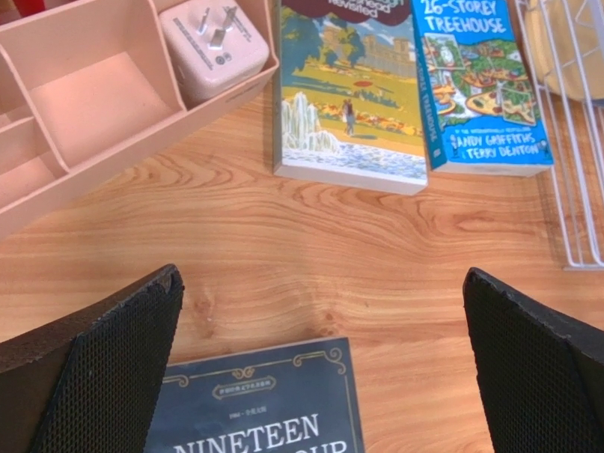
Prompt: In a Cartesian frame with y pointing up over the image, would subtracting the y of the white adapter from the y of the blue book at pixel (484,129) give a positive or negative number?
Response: negative

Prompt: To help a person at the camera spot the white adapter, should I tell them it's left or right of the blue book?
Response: left

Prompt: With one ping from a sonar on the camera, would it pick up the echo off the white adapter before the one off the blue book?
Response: yes

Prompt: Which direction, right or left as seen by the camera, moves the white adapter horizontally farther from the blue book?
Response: left

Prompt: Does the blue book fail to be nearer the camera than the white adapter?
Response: yes

